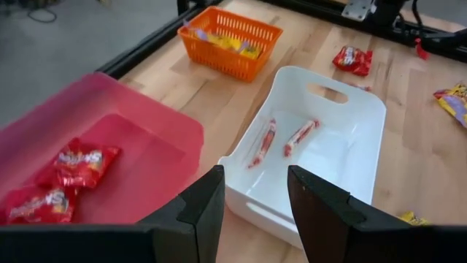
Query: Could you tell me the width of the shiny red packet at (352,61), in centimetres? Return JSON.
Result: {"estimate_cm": 6.4}
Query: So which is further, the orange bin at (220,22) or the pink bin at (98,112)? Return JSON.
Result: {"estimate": "orange bin"}
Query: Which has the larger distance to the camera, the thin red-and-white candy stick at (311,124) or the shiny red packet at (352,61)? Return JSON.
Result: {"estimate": "shiny red packet"}
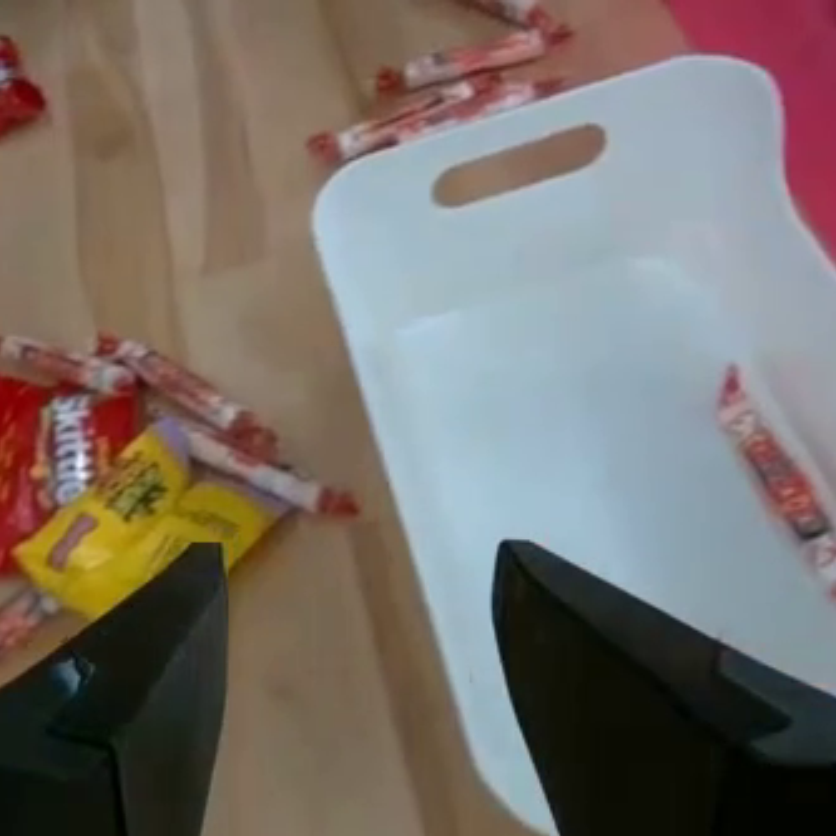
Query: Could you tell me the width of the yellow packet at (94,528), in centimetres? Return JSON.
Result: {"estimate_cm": 2.3}
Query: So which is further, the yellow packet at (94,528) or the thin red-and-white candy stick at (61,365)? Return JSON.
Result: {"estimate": "thin red-and-white candy stick"}
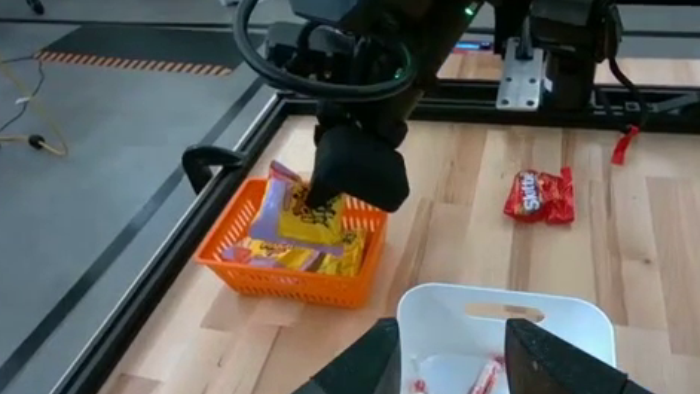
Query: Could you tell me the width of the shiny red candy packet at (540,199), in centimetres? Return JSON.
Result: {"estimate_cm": 6.4}
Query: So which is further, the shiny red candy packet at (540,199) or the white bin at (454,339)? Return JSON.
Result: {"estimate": "shiny red candy packet"}
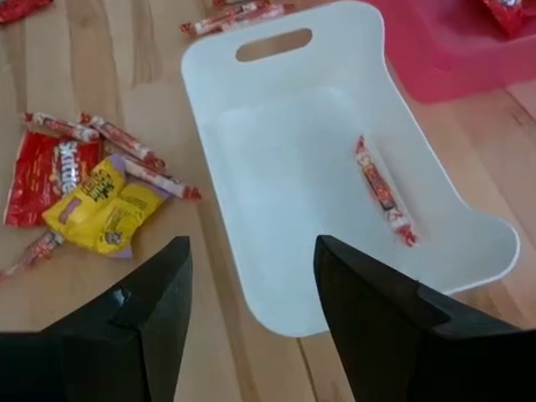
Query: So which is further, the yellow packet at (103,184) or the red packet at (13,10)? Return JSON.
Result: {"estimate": "red packet"}
